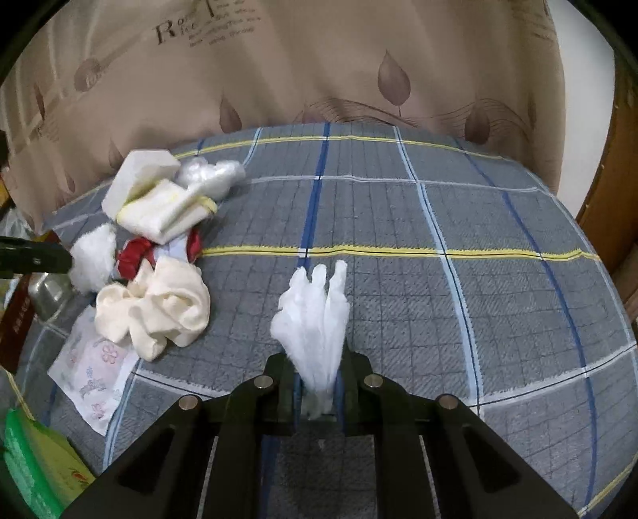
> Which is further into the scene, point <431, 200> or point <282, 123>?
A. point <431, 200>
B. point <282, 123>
B
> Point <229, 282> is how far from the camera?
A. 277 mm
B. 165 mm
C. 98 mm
B
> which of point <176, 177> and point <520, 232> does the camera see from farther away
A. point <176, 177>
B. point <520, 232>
A
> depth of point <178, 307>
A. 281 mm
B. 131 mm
B
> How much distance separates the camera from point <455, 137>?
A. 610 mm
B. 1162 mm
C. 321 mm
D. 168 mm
C
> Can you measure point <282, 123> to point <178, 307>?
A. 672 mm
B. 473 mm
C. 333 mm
C
